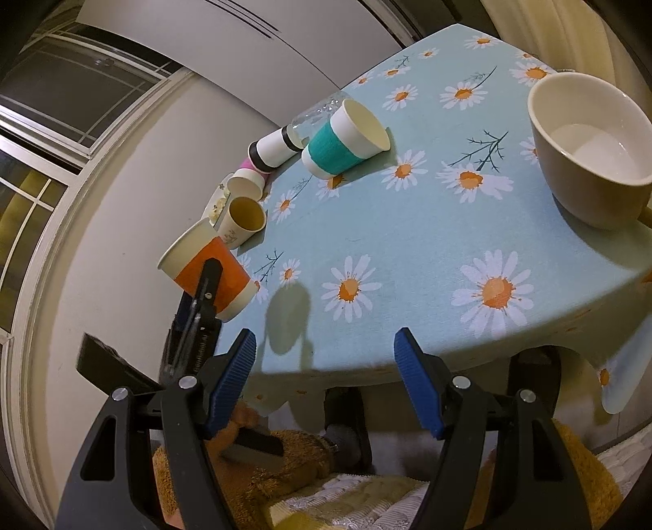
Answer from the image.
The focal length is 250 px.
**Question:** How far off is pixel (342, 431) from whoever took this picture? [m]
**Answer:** Approximately 0.519 metres.

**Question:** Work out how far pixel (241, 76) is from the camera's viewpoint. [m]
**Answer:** Approximately 1.151 metres.

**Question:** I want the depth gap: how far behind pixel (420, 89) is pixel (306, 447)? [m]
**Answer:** Approximately 0.152 metres.

